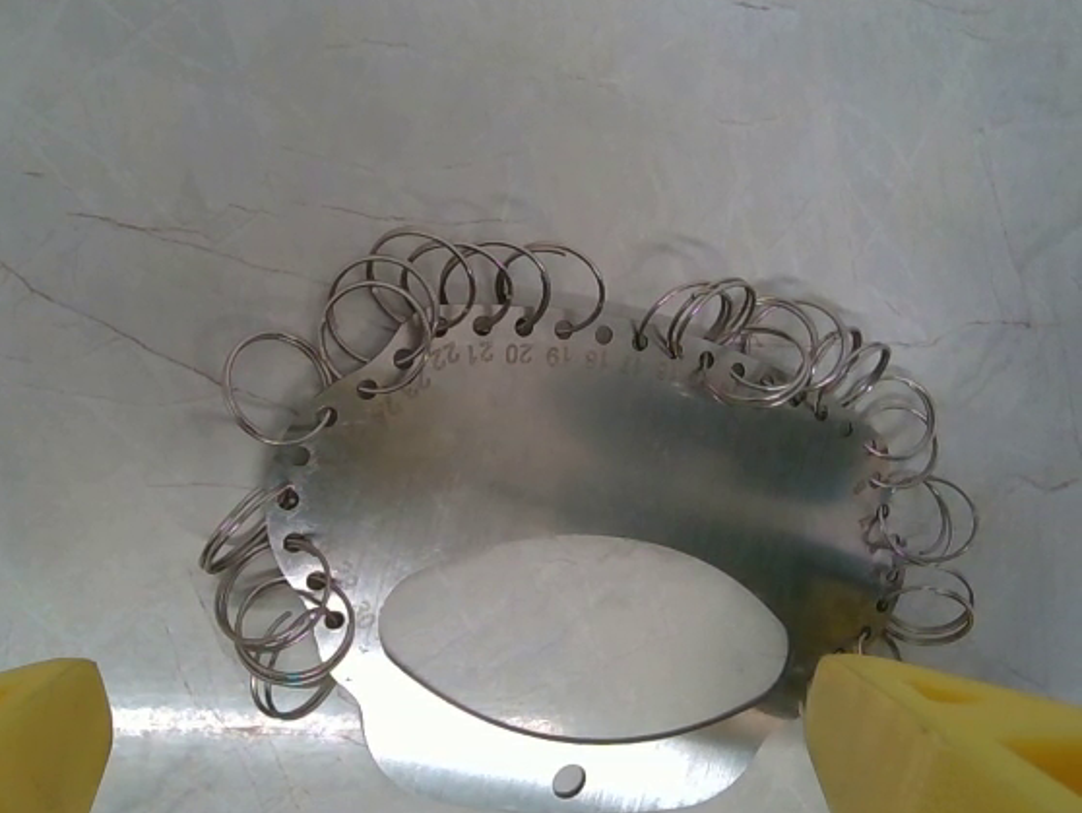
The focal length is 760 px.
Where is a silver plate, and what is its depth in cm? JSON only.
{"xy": [528, 437], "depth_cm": 17.2}
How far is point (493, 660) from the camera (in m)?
0.174
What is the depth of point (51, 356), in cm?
13.9
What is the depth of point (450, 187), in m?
0.160
